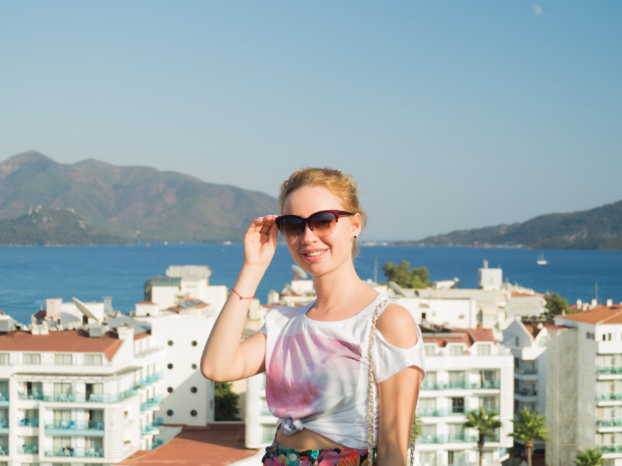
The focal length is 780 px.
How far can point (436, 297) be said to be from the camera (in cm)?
6542

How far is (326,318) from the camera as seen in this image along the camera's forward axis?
13.9 ft

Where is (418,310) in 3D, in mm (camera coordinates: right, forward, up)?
(7512, 54647, -5432)

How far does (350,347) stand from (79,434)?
1389 inches

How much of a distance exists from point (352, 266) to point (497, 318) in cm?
6923

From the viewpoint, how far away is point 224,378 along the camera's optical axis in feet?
14.0

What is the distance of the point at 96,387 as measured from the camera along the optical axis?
37.1 metres

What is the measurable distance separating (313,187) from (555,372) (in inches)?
1621

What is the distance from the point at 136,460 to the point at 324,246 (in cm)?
3560

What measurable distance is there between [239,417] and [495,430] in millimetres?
16997

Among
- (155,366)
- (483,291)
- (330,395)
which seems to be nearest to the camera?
(330,395)

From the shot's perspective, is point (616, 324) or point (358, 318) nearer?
point (358, 318)

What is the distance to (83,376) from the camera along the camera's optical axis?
37.3m

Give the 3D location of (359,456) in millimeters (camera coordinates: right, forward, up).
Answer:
(246, 3962, -1135)

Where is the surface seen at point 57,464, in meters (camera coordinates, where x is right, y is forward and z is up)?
(-11.79, 36.55, -10.79)

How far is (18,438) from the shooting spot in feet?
121

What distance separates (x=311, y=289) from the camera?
6888cm

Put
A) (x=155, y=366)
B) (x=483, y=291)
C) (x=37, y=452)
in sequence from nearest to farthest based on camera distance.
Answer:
(x=37, y=452) → (x=155, y=366) → (x=483, y=291)

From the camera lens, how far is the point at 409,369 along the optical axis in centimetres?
387

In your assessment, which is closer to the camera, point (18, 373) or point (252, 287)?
point (252, 287)

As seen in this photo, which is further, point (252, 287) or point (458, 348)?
point (458, 348)

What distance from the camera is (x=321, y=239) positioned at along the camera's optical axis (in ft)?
13.9

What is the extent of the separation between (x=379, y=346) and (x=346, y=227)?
72 centimetres
